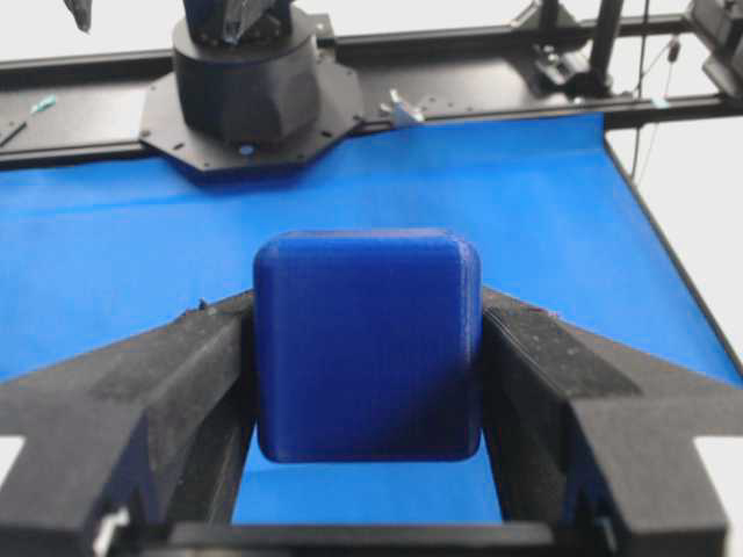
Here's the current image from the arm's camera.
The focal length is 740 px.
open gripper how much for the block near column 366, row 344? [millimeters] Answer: 42 mm
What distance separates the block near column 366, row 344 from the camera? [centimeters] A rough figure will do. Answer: 13 cm
